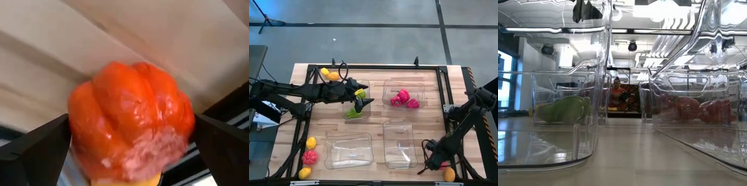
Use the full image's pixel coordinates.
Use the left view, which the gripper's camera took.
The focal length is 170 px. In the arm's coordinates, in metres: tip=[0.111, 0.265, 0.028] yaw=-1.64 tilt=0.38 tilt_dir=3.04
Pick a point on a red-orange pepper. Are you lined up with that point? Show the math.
Red-orange pepper: at (131, 127)
Going straight down, the gripper lands at: (135, 121)
Offset right in the image ≈ -0.004 m
Offset up in the image ≈ 0.021 m (as if seen from straight overhead; perspective puts the point's pixel below the landing spot)
Image right, in the arm's axes = (cos(yaw), sin(yaw)) = (cos(-1.64), sin(-1.64)) = (-0.069, -0.998)
Image up, in the arm's axes = (-sin(yaw), cos(yaw)) = (0.998, -0.069)
Move = offset right × image right + offset up × image up = -0.004 × (-0.069, -0.998) + 0.021 × (0.998, -0.069) = (0.021, 0.003) m
Target = tip + move = (0.111, 0.265) + (0.021, 0.003) = (0.132, 0.268) m
Length of the move = √(0.021² + 0.003²) = 0.021 m
Lined up (within 0.02 m)? 0.021 ≥ 0.02, so no
